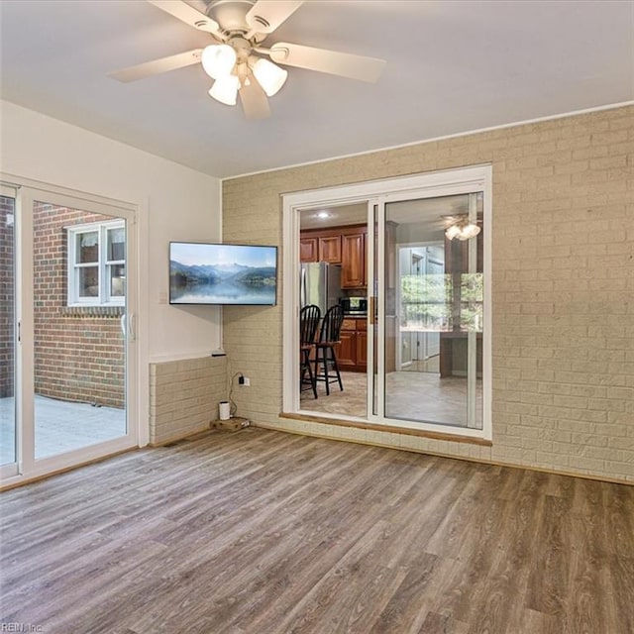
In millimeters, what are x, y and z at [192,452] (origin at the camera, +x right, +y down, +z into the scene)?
(-1041, 1133, 3811)

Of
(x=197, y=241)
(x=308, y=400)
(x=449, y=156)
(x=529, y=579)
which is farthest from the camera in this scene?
(x=308, y=400)

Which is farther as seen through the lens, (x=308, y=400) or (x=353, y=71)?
(x=308, y=400)

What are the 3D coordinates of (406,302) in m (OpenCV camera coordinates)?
(0.78, -0.13, 3.98)

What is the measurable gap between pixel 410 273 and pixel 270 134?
163 cm

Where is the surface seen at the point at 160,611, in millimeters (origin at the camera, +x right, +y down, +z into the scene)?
(-621, 1173, 1811)

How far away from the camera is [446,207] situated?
379 cm

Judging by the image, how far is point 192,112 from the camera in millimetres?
3146

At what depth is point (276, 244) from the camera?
451 centimetres

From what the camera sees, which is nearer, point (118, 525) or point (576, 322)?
point (118, 525)

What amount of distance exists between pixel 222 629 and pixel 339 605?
0.47 m

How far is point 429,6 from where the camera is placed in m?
2.01

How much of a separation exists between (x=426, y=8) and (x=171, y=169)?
2895 millimetres

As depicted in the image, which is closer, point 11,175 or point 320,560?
point 320,560

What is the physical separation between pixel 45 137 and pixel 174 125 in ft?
2.93

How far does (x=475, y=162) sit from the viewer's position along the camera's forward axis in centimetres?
353

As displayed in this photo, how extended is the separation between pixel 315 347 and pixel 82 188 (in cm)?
306

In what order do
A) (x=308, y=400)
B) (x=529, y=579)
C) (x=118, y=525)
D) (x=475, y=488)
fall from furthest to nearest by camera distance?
(x=308, y=400)
(x=475, y=488)
(x=118, y=525)
(x=529, y=579)

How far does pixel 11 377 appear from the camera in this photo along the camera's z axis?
123 inches

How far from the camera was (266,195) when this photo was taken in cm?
455

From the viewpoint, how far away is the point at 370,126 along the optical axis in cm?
341

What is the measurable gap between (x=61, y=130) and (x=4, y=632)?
3.09 metres

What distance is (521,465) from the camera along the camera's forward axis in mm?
3375
